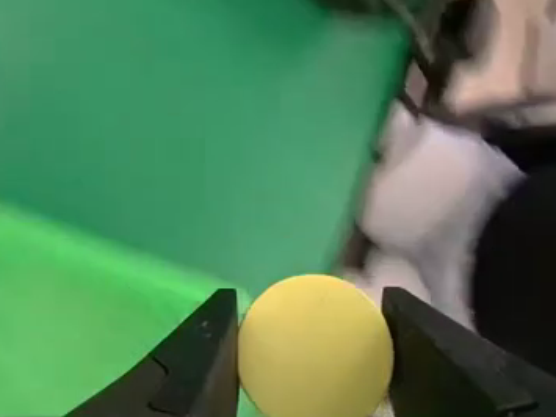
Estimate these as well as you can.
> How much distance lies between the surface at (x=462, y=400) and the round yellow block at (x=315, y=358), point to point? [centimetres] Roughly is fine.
3
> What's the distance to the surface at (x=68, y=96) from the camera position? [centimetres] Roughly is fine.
20
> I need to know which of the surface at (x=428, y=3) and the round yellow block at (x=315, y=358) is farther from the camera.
surface at (x=428, y=3)
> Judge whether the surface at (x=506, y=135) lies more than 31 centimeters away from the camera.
yes
